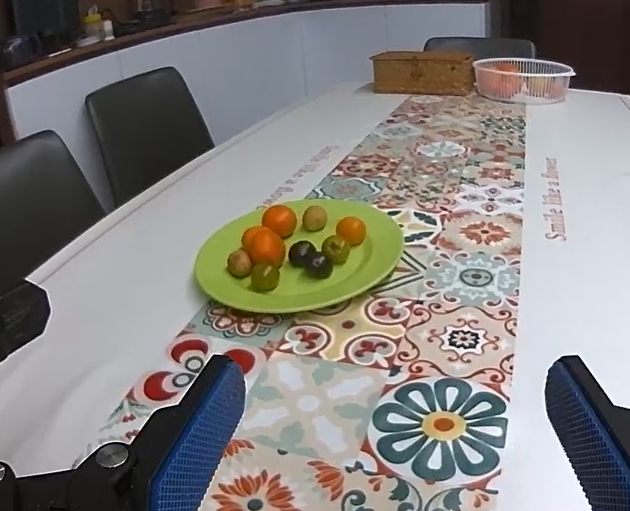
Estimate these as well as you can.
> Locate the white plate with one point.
white plate not visible
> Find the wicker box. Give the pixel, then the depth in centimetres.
(423, 72), 110.6 cm
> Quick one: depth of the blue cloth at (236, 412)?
can't see any blue cloth
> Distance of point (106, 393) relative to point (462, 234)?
40.4 cm
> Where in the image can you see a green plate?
(366, 269)
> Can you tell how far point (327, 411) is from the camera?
32.8 cm
